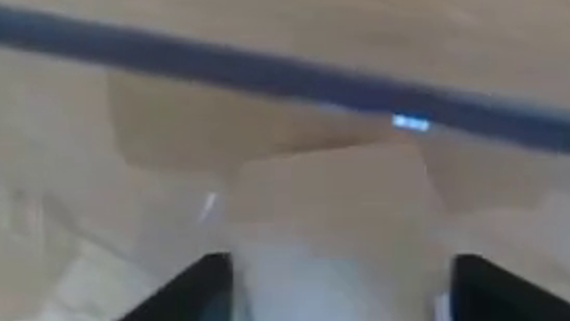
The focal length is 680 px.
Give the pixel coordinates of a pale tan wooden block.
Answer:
(333, 282)

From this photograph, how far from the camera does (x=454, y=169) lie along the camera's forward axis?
0.124 m

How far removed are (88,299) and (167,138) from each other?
0.141 feet

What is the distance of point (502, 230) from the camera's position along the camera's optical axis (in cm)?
12.6

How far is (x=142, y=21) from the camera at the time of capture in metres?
0.126

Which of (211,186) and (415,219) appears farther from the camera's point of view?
(211,186)

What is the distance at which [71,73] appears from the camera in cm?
13.2

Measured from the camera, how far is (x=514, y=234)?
0.412 ft

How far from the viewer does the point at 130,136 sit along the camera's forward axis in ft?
0.441

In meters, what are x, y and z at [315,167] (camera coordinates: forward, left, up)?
(0.118, -0.005, -0.001)

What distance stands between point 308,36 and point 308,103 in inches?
0.48

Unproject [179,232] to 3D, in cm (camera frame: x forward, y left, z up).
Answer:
(13.9, 2.2, -1.5)

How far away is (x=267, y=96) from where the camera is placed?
126 millimetres

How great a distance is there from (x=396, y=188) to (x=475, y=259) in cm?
1.8

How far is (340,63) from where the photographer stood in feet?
0.400

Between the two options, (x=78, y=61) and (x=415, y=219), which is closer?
(x=415, y=219)
